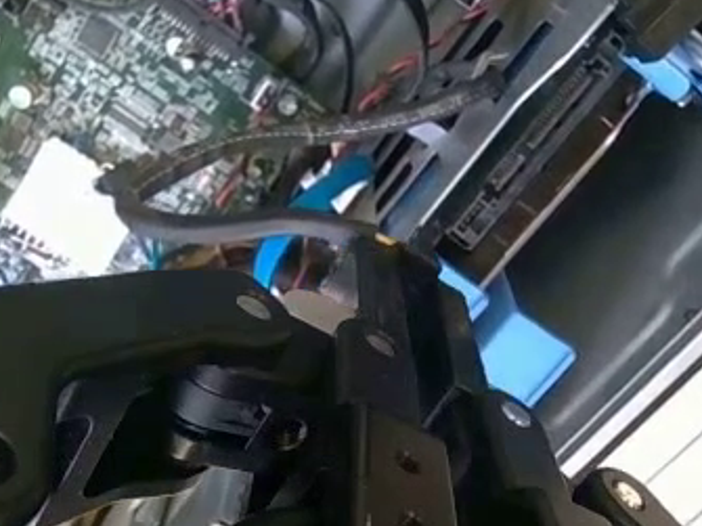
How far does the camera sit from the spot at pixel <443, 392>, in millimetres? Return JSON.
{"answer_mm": 130}
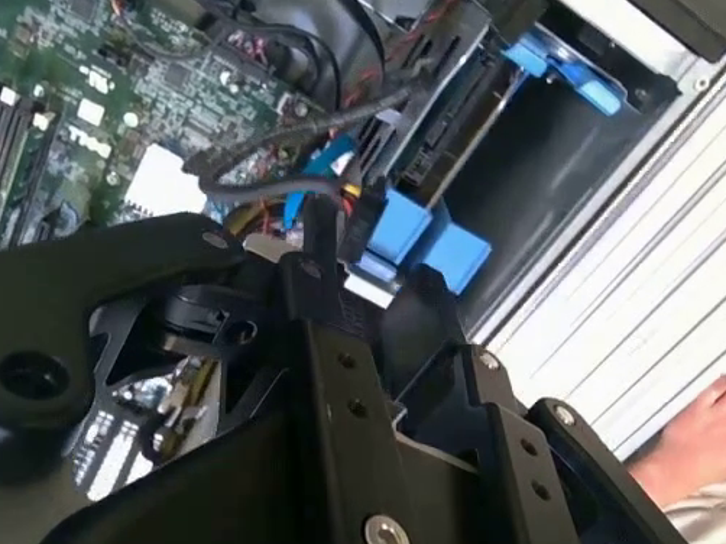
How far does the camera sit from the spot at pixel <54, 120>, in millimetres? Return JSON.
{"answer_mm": 341}
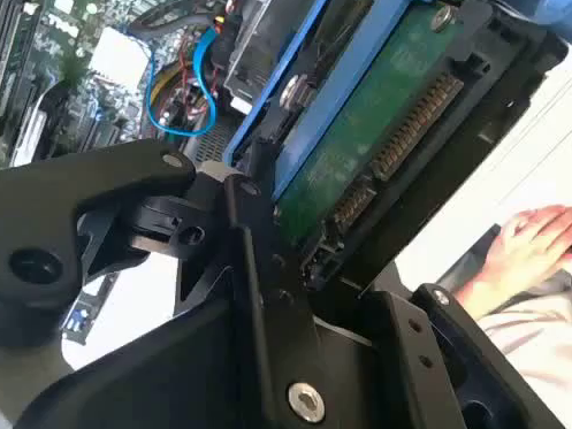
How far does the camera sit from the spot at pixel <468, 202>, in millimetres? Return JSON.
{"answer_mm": 520}
